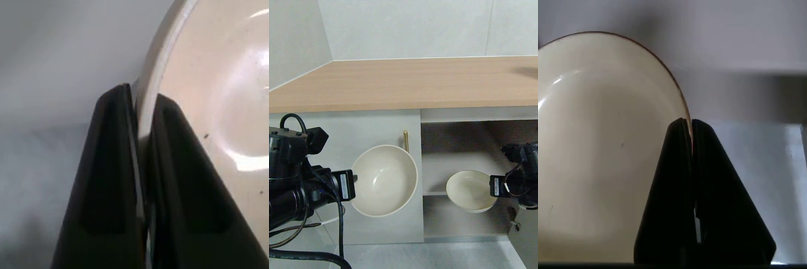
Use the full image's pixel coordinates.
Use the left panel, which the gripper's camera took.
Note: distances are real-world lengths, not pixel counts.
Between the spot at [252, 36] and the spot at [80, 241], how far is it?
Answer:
About 0.108 meters
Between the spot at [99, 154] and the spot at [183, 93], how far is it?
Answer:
About 0.063 meters
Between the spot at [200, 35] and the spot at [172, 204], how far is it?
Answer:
About 0.072 meters
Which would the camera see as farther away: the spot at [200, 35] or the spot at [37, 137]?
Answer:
The spot at [37, 137]
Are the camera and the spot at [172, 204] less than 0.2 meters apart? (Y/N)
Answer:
Y
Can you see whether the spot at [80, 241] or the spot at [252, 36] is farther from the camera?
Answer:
The spot at [252, 36]
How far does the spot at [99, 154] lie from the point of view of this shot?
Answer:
About 0.088 meters
